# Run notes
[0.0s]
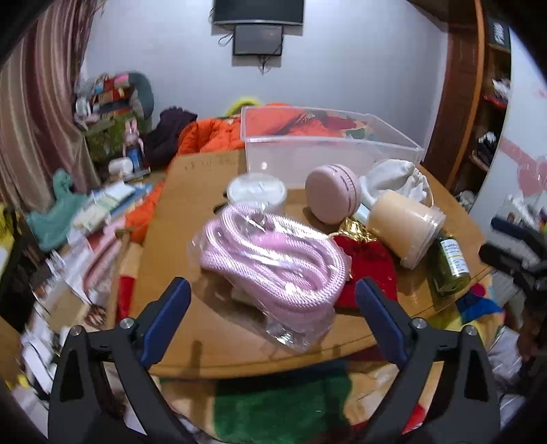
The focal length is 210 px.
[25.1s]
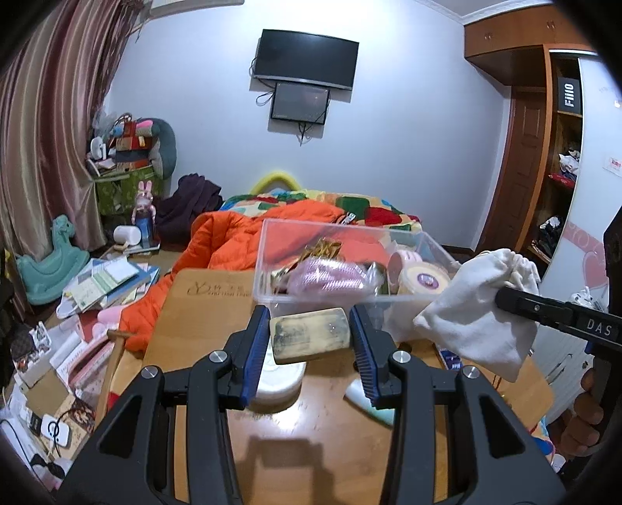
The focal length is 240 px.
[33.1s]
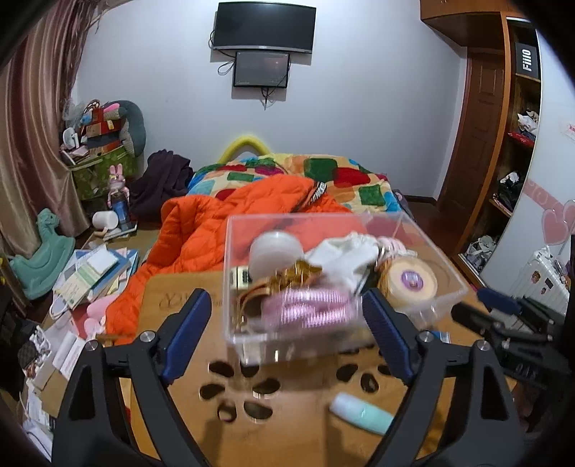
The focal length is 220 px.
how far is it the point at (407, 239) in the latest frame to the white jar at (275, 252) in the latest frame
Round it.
20 cm.
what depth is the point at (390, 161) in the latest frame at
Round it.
192 cm.
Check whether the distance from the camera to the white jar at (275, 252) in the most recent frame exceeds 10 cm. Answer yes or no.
Yes.
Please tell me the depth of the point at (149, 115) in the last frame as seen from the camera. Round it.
132 cm.
